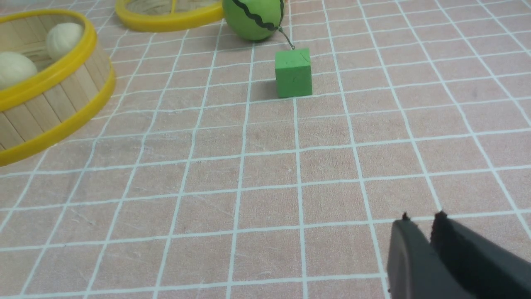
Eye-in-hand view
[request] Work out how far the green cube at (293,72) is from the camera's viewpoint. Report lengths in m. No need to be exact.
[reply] 0.38 m
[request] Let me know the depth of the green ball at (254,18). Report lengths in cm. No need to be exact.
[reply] 45 cm
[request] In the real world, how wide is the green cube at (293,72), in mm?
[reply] 36 mm
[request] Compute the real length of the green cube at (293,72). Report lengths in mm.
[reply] 51 mm
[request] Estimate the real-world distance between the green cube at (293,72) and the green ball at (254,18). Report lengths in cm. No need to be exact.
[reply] 12 cm
